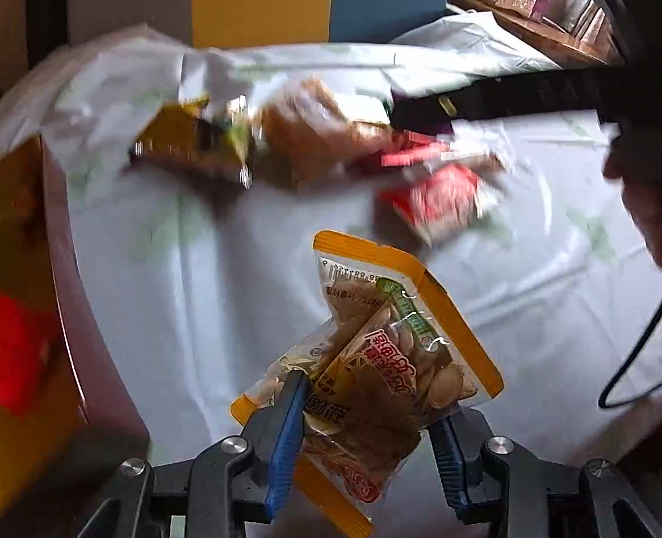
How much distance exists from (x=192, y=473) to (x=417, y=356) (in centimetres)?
6.7

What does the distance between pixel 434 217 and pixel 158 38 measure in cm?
73.9

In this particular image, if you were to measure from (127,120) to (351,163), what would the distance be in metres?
0.231

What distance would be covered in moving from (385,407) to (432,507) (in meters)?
0.075

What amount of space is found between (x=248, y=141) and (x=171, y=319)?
0.132 metres

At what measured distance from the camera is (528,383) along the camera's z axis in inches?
6.24

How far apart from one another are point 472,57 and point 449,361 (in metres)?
0.576

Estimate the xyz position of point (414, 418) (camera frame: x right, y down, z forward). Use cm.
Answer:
(2.4, 4.3, 9.2)

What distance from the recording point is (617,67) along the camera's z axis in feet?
0.228

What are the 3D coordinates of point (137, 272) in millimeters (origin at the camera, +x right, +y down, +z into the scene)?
(-116, 1, 185)

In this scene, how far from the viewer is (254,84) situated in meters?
0.314

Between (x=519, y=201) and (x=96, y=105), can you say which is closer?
(x=519, y=201)

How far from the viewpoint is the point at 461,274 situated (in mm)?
199

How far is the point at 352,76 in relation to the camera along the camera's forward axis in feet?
1.164

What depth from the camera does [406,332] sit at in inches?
3.83

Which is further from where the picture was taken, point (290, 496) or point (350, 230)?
point (350, 230)

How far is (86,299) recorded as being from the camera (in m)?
0.169

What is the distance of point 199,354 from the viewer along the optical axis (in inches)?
6.33

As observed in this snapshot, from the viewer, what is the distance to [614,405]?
15.0cm

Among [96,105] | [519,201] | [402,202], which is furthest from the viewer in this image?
[96,105]

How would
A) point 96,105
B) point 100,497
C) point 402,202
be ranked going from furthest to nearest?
point 96,105 > point 402,202 > point 100,497

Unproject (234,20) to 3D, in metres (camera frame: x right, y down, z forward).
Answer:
(-0.272, -0.657, 0.730)

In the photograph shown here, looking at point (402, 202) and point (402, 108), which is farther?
point (402, 202)
